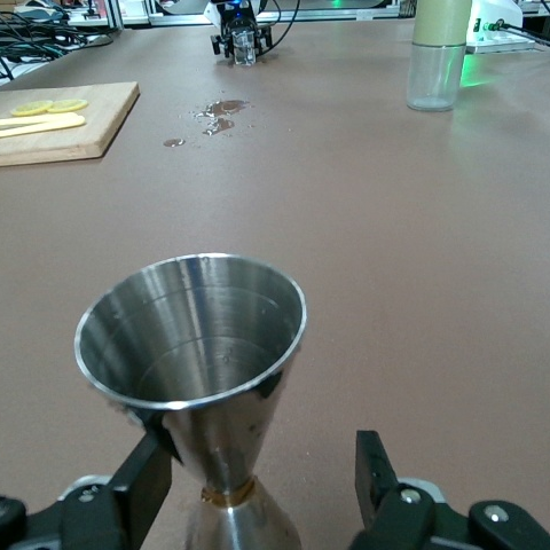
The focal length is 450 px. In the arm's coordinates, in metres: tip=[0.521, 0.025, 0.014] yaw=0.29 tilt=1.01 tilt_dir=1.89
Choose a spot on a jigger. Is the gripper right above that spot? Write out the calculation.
Jigger: pixel (195, 345)
Spot straight below the gripper: (263, 447)
Gap right in the image ~ -0.012 m
Gap up in the image ~ -0.010 m (measured in the arm's xy plane; from this camera angle, the point appears above the landing spot)
Image right, in the arm's axes = (cos(yaw), sin(yaw)) = (cos(0.29), sin(0.29)) = (0.958, 0.286)
Image up, in the arm's axes = (-sin(yaw), cos(yaw)) = (-0.286, 0.958)
Move = gap right * image right + gap up * image up = -0.012 * (0.958, 0.286) + (-0.010) * (-0.286, 0.958) = (-0.009, -0.013) m
New position = tip + move = (0.521, 0.025) + (-0.009, -0.013) = (0.512, 0.012) m
Length of the move = sqrt((-0.009)**2 + (-0.013)**2) = 0.016 m
Lined up (within 0.02 m)? 0.016 < 0.02, so yes
